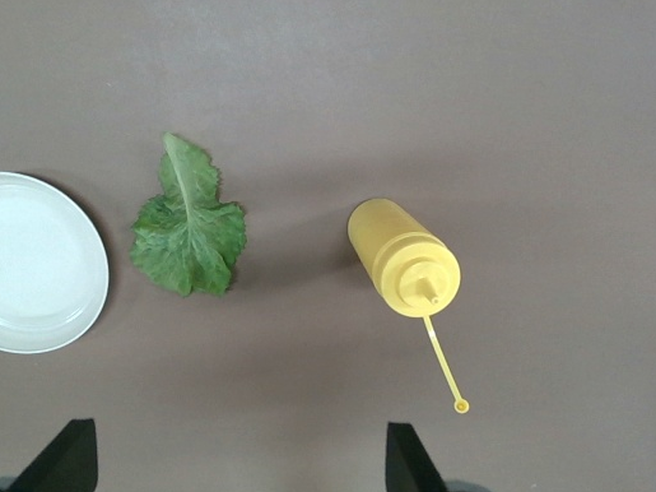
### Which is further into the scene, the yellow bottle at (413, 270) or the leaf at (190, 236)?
Out of the yellow bottle at (413, 270) and the leaf at (190, 236), the one further from the camera is the leaf.

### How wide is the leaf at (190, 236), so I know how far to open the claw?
The estimated width of the leaf at (190, 236) is 11.0 cm.

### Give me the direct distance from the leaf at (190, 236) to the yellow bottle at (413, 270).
Measured point to point, the leaf at (190, 236) and the yellow bottle at (413, 270) are 24.3 cm apart.

